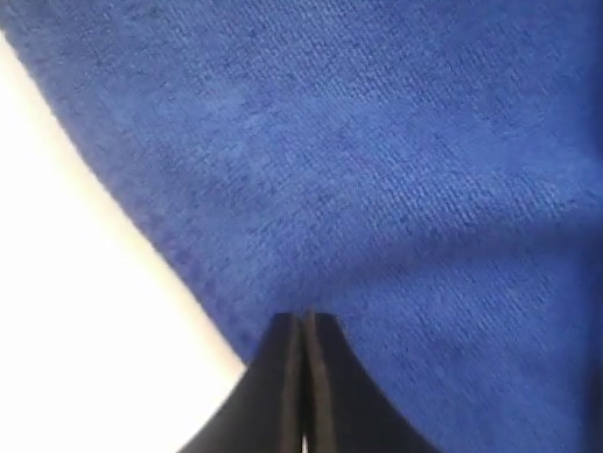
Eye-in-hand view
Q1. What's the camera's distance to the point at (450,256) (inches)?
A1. 4.8 in

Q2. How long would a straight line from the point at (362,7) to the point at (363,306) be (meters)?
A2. 0.064 m

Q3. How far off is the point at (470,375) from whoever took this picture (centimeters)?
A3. 12.6 cm

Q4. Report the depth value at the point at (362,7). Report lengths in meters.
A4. 0.118 m

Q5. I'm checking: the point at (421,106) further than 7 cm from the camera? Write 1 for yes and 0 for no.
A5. 1

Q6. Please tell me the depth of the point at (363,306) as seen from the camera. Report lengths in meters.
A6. 0.127 m

